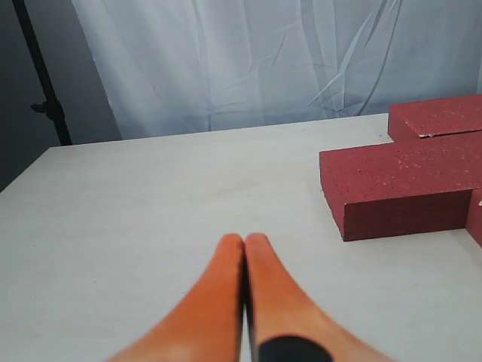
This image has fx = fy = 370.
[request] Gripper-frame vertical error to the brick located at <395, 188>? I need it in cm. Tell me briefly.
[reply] Shift 8.6 cm down.
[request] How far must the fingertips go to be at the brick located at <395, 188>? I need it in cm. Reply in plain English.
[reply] Straight-line range from the fingertips to the brick located at <395, 188>: 30.6 cm.
